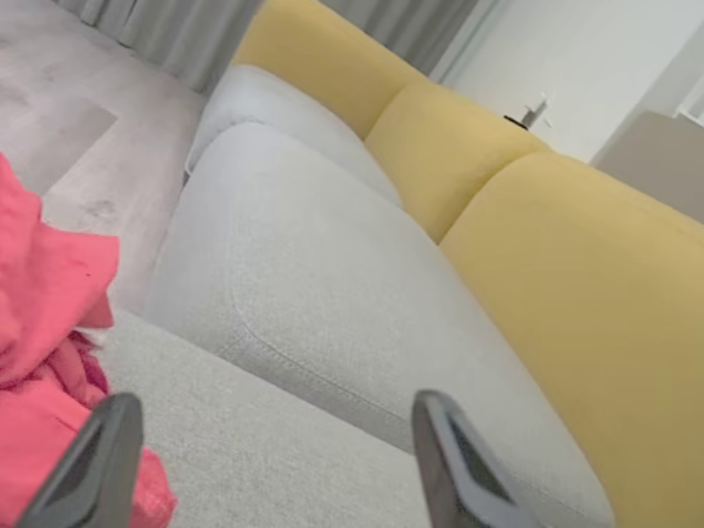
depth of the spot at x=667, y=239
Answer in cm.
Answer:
It's roughly 113.1 cm from the lens.
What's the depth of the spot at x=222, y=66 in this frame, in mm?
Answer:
Roughly 3670 mm.
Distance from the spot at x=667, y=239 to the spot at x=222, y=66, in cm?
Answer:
Just about 297.2 cm.
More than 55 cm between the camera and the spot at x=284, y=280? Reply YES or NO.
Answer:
YES.
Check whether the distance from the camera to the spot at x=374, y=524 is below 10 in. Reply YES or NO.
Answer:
NO.
